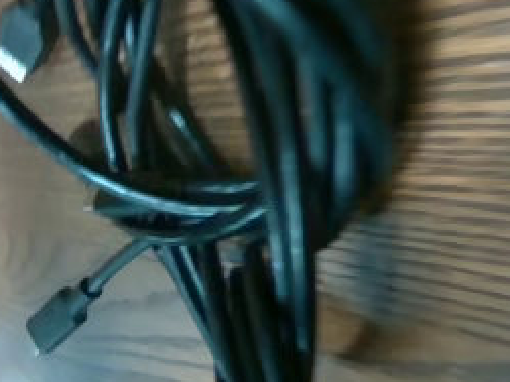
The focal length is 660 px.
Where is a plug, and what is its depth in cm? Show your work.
Pixel: (27, 23)
Edge pixels: (2, 14), (46, 58)
Apparent size = sqrt((46 - 2)^2 + (58 - 14)^2) = 62 px
Actual size ≈ 1.8 cm
Distance = focal length * actual size / apparent size = 660 * 1.8 / 62 = 19.2 cm
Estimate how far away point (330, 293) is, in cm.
15.9
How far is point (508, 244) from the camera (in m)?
0.115
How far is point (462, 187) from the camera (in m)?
0.118
